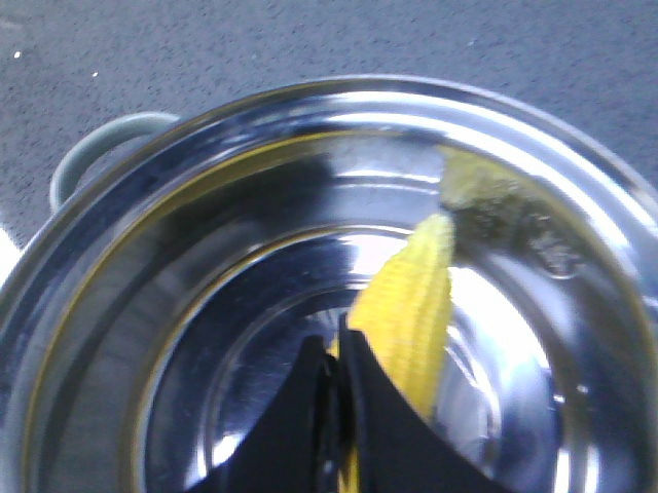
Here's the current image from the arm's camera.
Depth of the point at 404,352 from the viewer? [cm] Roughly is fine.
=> 17
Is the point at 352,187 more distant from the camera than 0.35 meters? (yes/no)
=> No
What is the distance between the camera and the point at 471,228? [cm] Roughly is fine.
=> 22
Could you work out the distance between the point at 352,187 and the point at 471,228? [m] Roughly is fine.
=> 0.06
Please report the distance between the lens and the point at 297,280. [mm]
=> 261
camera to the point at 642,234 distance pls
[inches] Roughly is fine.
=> 7
